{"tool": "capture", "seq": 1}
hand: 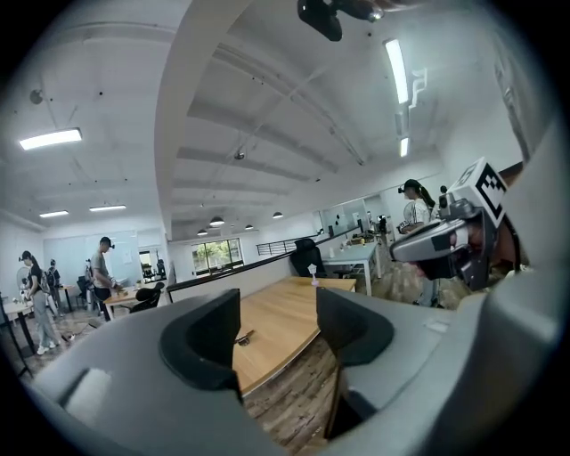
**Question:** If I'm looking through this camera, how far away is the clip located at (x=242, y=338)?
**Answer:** 0.56 m

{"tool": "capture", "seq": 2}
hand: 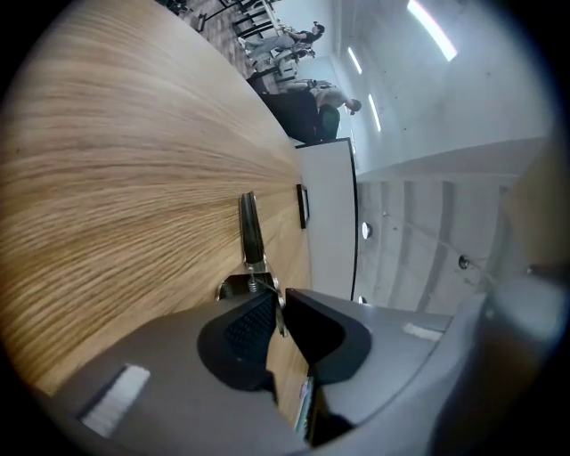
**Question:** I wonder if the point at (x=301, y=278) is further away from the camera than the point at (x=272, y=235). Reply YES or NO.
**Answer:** YES

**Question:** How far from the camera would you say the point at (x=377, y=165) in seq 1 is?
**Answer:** 4.42 m

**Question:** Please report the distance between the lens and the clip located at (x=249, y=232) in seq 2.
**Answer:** 0.13 m

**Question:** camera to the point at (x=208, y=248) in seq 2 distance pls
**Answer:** 0.08 m

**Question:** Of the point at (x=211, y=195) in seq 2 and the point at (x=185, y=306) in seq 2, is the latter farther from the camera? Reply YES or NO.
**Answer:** NO

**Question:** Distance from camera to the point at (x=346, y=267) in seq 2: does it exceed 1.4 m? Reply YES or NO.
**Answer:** NO

